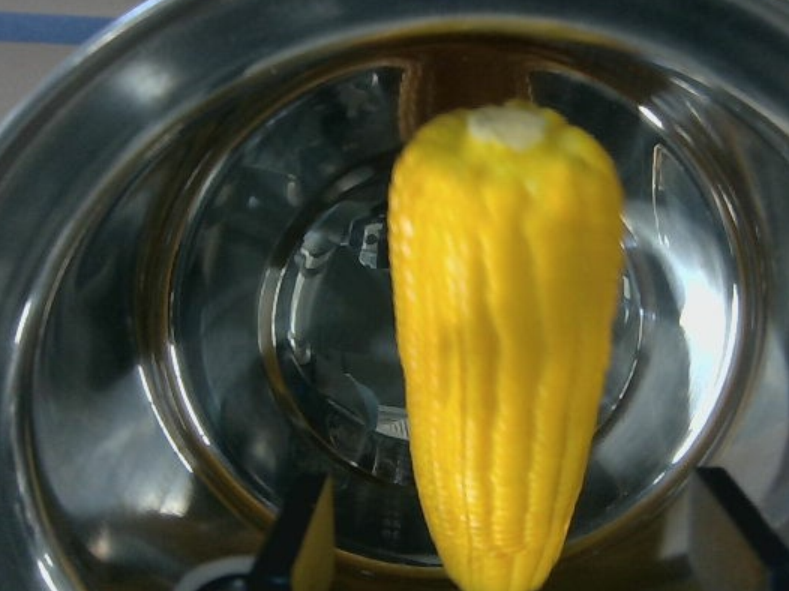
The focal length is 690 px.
depth from camera for the corn near 506,195
In centimetres, please. Digits only. 14.4
